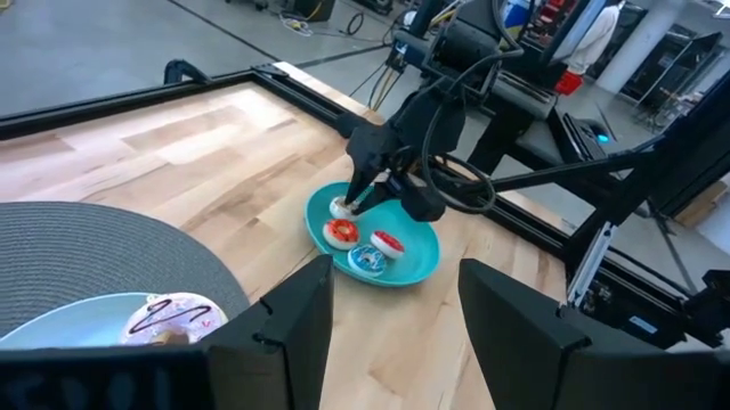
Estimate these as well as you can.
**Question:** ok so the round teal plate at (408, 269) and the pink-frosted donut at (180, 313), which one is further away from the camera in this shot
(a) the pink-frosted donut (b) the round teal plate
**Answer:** (b) the round teal plate

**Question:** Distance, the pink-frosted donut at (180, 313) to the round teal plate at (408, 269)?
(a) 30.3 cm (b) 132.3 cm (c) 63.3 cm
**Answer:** (a) 30.3 cm

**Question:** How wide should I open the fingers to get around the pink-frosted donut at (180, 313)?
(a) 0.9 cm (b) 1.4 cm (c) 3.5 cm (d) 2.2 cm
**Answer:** (c) 3.5 cm

